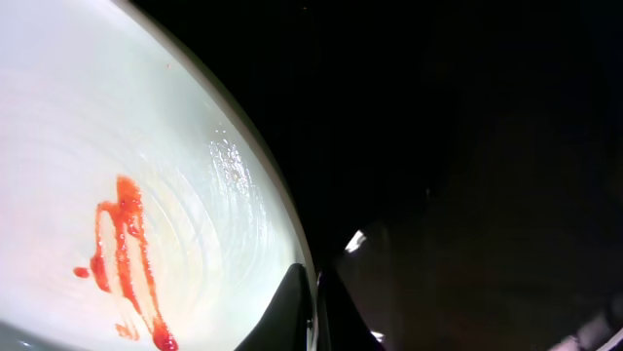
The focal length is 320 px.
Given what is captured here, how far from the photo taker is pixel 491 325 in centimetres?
11.0

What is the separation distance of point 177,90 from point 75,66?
3.1 cm

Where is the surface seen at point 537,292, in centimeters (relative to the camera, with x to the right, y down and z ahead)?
(7.4, 3.8, 10.1)

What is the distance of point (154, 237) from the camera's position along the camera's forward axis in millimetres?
110

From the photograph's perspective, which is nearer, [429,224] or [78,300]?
[429,224]

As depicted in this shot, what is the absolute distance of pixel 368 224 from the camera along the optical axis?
0.097 meters

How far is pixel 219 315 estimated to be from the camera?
12.3 centimetres

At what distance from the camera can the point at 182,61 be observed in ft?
0.265

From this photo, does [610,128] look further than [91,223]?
No

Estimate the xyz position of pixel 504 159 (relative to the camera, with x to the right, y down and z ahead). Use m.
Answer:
(0.051, -0.004, 0.082)

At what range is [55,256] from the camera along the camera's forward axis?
124 millimetres

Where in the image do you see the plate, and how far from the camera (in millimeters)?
(117, 127), 93 millimeters

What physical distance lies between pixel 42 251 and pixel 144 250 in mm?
47

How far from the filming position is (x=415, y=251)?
0.100 m

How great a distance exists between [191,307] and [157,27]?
10.1cm

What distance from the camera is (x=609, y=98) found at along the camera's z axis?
0.071 meters

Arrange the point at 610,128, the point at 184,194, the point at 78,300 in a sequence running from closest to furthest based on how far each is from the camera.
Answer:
the point at 610,128 < the point at 184,194 < the point at 78,300

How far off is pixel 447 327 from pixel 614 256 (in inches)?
2.15
